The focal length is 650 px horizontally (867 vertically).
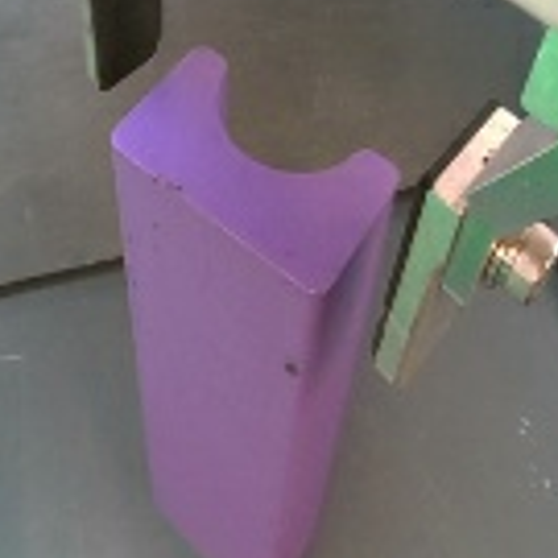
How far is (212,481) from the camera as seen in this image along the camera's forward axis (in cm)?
20.8

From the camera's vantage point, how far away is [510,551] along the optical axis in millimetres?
268

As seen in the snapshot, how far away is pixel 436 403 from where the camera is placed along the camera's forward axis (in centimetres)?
29.9

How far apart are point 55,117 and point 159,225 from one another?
172 mm

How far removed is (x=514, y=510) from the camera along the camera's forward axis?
0.277m

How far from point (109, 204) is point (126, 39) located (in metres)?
0.158

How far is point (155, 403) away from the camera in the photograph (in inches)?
8.17

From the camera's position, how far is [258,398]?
163 mm

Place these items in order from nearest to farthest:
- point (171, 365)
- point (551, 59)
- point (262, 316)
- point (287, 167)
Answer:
point (551, 59), point (262, 316), point (171, 365), point (287, 167)

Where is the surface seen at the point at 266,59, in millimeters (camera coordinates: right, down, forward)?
(-7, -81, 325)

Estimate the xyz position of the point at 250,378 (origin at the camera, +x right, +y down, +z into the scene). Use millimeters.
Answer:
(-7, 19, 161)

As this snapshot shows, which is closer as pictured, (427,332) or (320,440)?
(427,332)

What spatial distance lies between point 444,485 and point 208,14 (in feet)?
0.639

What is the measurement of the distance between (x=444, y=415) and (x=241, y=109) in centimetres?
14.6

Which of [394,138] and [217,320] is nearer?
[217,320]

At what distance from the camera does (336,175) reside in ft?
0.483

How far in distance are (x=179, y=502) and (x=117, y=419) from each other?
5.6 cm

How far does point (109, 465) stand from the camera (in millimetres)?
269

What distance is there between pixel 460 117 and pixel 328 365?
228 mm

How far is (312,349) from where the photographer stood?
0.466 feet

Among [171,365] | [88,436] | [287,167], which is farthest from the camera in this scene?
[287,167]

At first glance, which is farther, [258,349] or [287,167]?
[287,167]

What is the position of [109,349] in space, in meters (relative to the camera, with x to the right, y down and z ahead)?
(-0.080, 0.025, 0.298)
